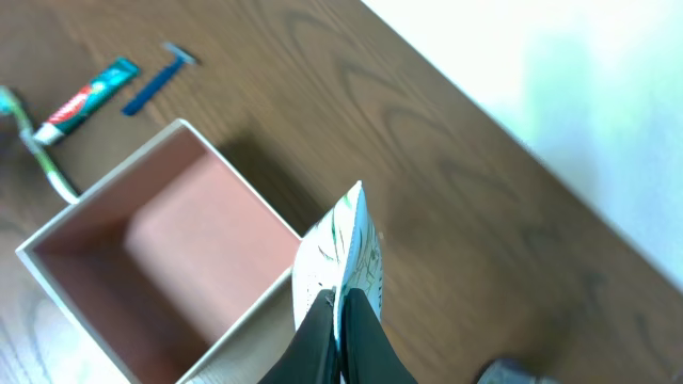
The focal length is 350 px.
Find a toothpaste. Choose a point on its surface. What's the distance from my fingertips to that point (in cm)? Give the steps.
Where the fingertips would meet: pixel (337, 317), depth ≈ 9.5 cm
Toothpaste: pixel (122, 70), depth ≈ 45.4 cm
Ahead = object depth - fingertip depth = 45.4 - 9.5 = 35.9 cm
Right of the fingertips ≈ -28.6 cm
Down from the fingertips ≈ -19.3 cm
Total distance = √(ahead² + right² + down²) = √(35.9² + (-28.6)² + (-19.3)²) = 49.8 cm
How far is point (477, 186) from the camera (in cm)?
45.9
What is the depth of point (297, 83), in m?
0.48
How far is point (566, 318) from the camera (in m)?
0.42
